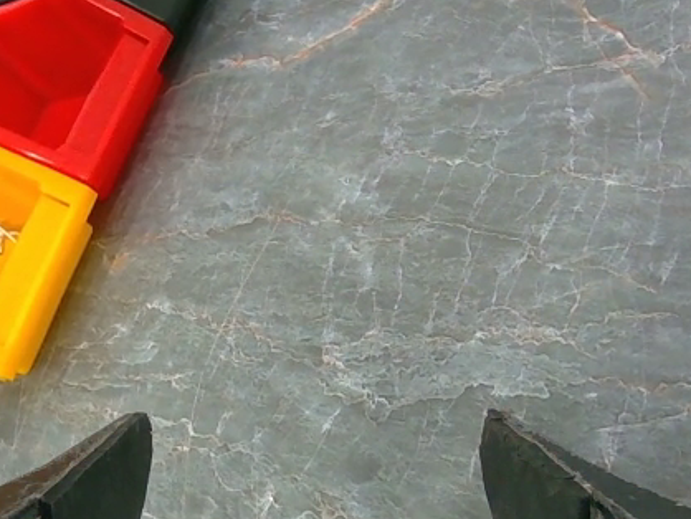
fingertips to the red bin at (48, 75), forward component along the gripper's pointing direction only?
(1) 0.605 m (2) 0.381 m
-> (2)
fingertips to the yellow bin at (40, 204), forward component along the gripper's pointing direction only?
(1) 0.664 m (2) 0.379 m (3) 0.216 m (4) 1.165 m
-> (3)
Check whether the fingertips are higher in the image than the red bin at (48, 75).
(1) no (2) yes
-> (1)
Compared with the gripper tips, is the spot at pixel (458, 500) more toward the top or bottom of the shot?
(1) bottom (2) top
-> (1)
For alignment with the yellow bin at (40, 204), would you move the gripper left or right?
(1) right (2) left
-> (2)
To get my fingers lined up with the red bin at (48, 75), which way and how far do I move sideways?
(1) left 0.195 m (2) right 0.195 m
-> (1)
